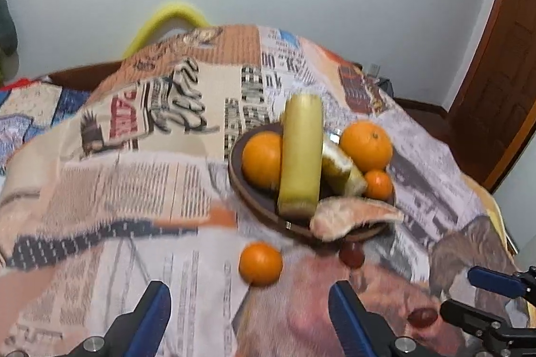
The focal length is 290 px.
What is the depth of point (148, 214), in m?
0.257
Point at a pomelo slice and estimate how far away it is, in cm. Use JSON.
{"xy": [355, 216], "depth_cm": 26.2}
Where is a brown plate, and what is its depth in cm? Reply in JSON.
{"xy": [250, 194], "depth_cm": 28.7}
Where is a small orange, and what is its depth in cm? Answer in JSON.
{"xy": [260, 263], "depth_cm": 22.0}
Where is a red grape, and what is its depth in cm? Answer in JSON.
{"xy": [352, 255], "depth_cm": 25.1}
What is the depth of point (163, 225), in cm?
25.2
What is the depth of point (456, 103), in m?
1.859
